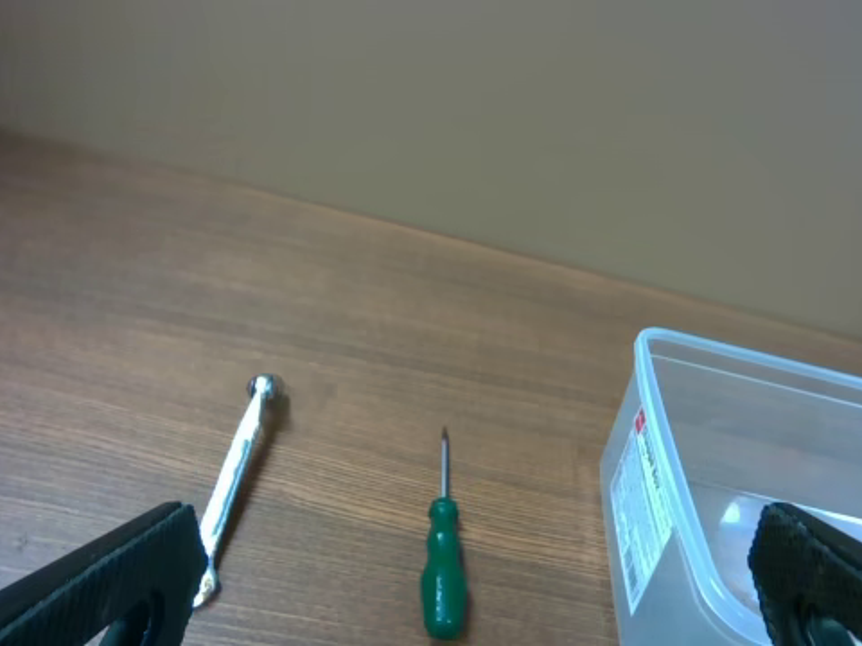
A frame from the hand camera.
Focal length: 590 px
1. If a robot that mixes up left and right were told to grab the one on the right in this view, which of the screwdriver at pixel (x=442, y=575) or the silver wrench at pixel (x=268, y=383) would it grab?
the silver wrench
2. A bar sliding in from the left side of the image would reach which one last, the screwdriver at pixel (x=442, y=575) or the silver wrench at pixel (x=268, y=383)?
the screwdriver
